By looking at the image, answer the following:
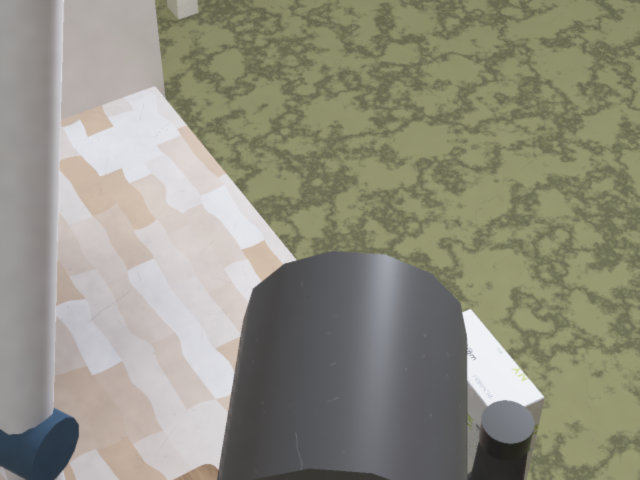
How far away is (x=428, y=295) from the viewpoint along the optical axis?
532mm

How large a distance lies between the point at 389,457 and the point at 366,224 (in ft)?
6.609

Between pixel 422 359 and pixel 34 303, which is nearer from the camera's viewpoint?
pixel 422 359

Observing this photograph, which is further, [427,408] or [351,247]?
[351,247]

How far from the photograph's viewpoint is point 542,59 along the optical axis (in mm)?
2852

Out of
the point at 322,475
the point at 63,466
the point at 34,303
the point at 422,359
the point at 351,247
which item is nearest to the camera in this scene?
the point at 322,475

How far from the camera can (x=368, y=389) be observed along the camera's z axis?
484mm

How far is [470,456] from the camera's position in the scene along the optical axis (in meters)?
0.912

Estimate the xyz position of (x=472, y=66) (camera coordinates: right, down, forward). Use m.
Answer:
(0.349, -0.397, 2.833)

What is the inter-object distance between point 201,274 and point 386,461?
74.1 cm

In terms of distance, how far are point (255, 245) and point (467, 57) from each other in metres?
1.740

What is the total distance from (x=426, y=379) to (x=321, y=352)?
0.044 metres

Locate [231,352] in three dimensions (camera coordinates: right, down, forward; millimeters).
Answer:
(-80, 102, 1124)

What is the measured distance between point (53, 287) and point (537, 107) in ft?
6.779

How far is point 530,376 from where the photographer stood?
221.1 cm

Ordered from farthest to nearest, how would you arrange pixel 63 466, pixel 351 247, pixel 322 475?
pixel 351 247
pixel 63 466
pixel 322 475

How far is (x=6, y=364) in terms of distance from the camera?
815mm

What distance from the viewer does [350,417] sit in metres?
0.475

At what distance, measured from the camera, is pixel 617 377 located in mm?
2210

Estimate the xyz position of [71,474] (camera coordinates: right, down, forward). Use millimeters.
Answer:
(-207, 195, 1032)

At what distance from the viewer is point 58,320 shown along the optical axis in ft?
3.771

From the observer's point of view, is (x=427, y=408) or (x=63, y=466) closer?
(x=427, y=408)
